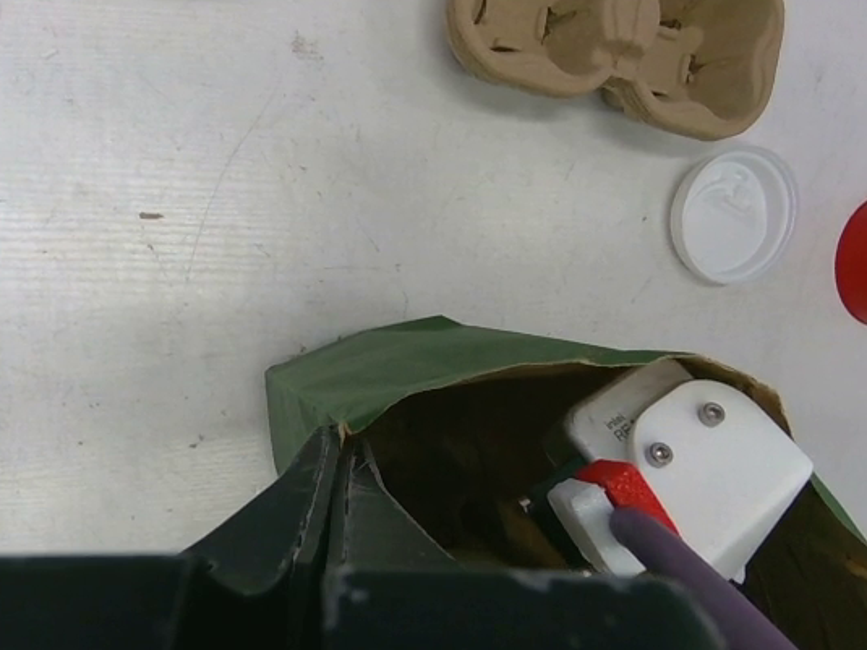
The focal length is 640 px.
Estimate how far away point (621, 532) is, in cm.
12.8
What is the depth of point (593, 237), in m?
0.429
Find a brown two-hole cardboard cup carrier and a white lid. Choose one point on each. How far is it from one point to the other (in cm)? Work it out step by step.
Brown two-hole cardboard cup carrier: at (679, 49), depth ≈ 41.2 cm
White lid: at (733, 214), depth ≈ 44.5 cm
Offset in the image plane ≈ 11.4 cm
Depth offset = 44.5 - 41.2 = 3.3 cm
Total distance = √(offset in the image plane² + depth offset²) = √(11.4² + 3.3²) = 11.9 cm
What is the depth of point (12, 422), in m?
0.345
